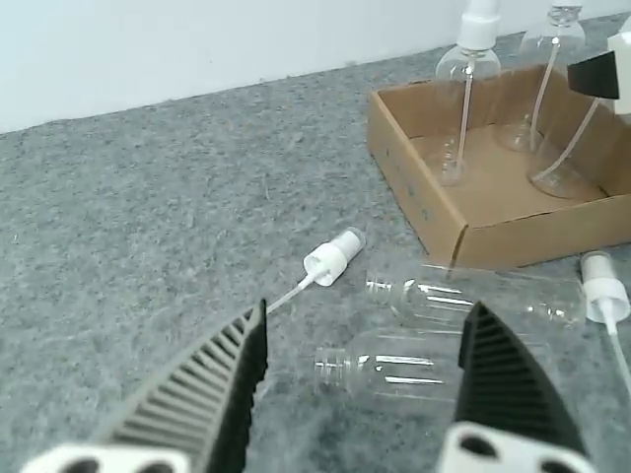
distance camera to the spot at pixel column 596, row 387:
22.6 cm
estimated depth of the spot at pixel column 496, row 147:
38.5 cm
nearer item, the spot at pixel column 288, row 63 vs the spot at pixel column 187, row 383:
the spot at pixel column 187, row 383
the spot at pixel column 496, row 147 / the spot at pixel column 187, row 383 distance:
36.2 cm
